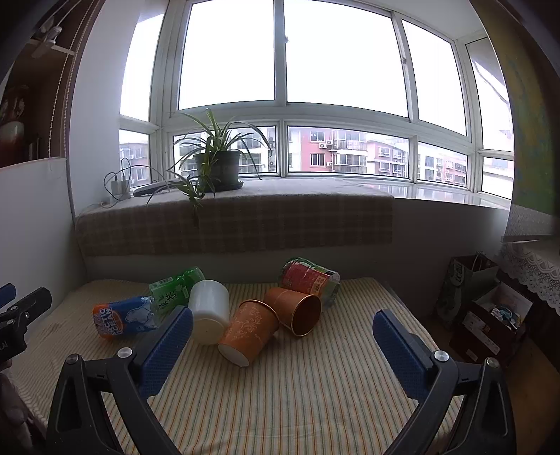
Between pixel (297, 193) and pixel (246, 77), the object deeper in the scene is pixel (246, 77).
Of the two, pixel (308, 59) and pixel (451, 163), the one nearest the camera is pixel (308, 59).
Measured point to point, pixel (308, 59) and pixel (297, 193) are 114.7 centimetres apart.
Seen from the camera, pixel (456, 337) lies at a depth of 47.3 centimetres.
